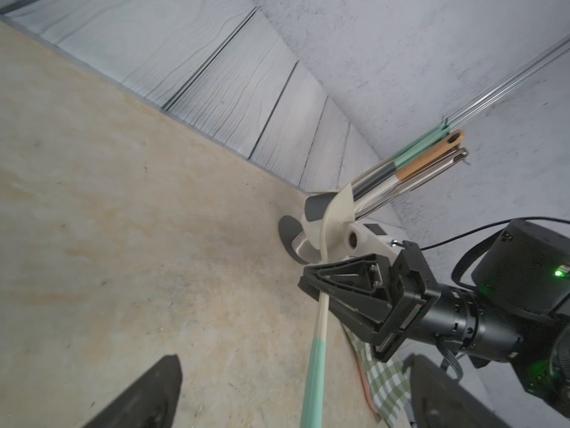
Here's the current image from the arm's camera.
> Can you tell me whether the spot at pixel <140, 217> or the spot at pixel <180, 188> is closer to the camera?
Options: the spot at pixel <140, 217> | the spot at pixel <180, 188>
the spot at pixel <140, 217>
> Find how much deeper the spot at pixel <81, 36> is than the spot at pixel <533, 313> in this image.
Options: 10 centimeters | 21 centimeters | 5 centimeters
21 centimeters
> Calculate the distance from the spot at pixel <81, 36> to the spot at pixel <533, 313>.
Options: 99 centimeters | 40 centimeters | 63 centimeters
63 centimeters
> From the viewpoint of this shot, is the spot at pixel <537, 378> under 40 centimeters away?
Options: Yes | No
Yes
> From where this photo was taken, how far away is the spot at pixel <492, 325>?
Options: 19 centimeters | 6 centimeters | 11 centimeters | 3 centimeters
19 centimeters
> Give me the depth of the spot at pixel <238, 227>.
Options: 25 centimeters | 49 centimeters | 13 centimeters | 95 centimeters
49 centimeters
